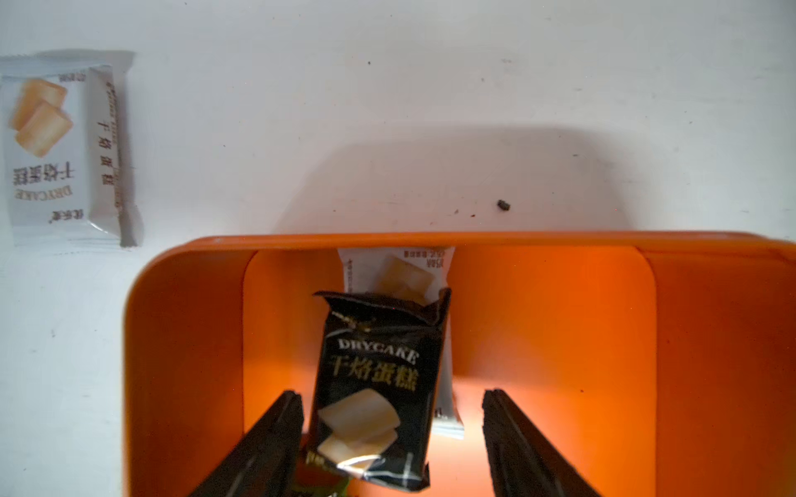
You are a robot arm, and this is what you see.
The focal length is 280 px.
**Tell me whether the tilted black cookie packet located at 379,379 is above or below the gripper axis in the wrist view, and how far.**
0.2 inches up.

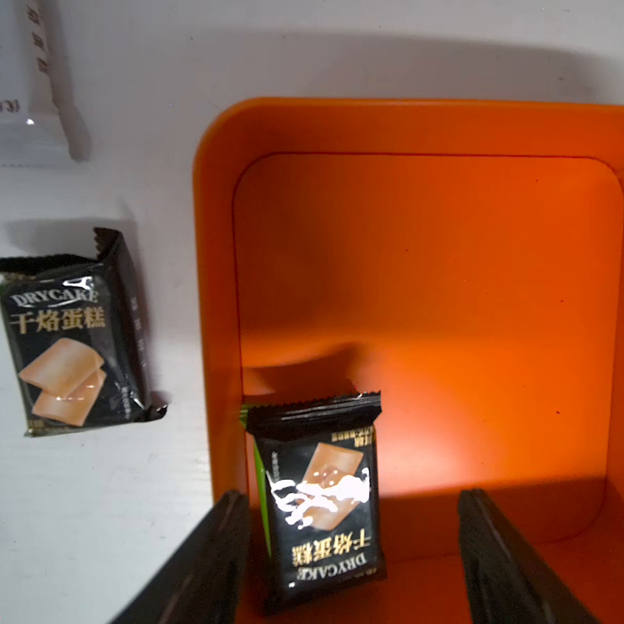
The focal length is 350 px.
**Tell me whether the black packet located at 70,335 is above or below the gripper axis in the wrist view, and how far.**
0.8 inches up.

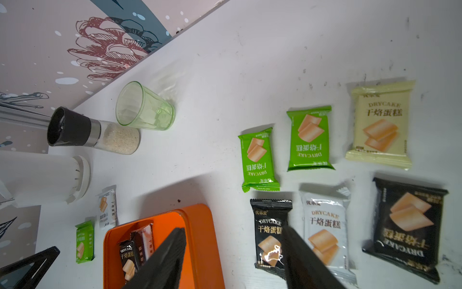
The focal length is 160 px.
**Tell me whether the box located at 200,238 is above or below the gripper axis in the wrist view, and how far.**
4.7 inches down.

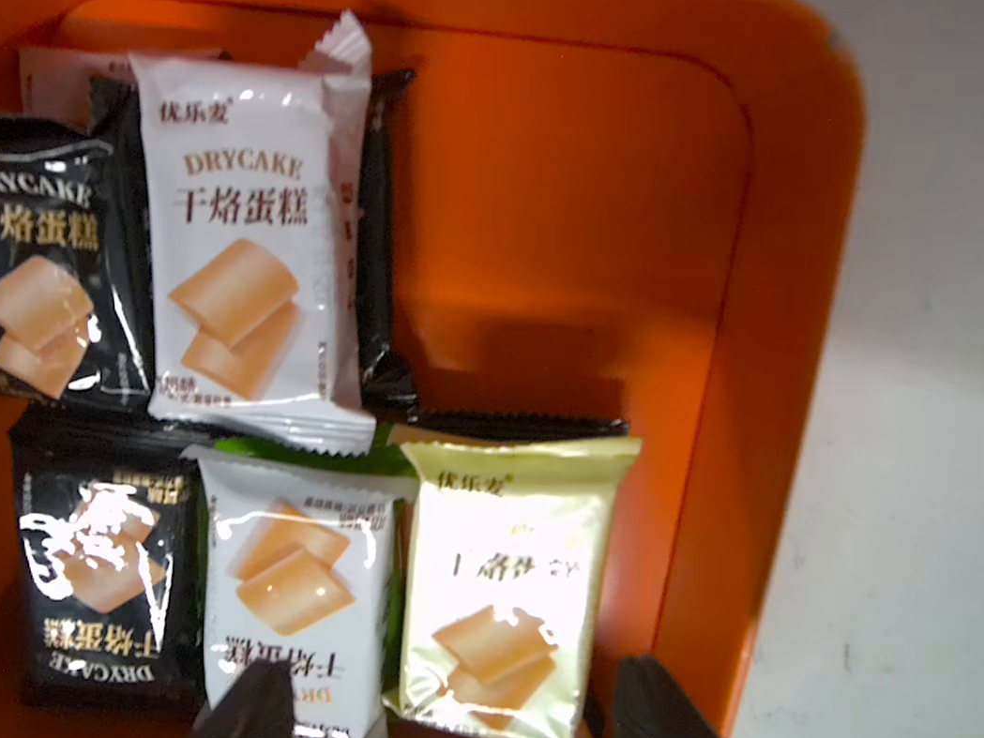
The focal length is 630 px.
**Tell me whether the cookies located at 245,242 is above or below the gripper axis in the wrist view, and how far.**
1.7 inches up.

